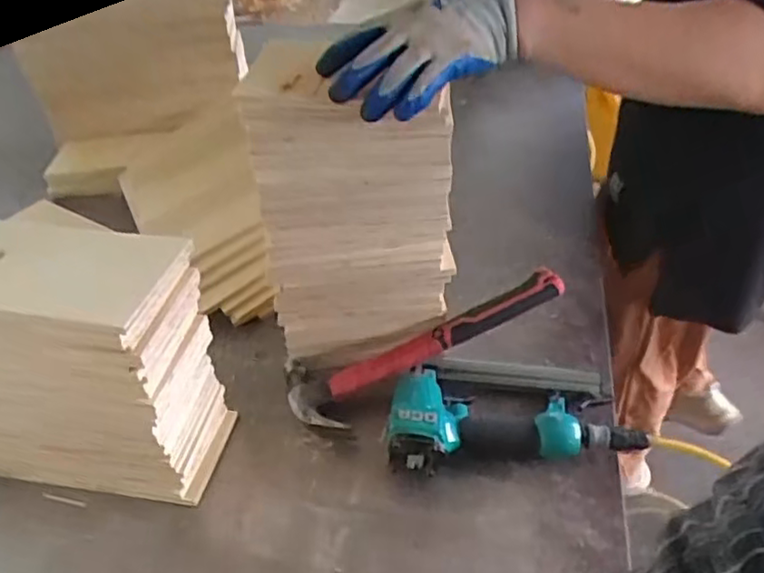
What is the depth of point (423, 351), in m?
0.738
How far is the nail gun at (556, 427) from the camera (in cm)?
71.9
